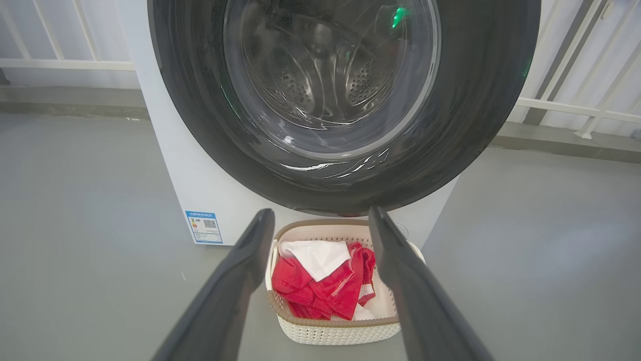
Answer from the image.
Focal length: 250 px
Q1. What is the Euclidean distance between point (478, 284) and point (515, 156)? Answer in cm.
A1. 100.4 cm.

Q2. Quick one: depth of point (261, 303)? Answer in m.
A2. 0.527 m.

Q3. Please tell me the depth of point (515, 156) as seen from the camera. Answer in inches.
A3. 51.2 in.

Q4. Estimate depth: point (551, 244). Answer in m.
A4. 0.837 m.

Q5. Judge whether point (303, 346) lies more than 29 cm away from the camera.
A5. Yes.

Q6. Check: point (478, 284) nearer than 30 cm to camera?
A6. No.

